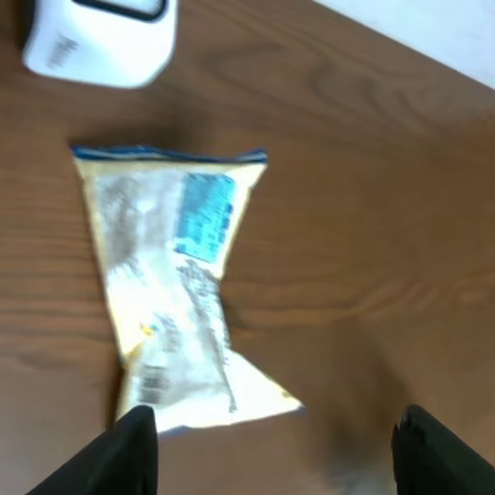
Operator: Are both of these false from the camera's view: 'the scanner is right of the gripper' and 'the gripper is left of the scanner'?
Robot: yes
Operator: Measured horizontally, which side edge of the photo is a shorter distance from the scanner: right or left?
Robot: left
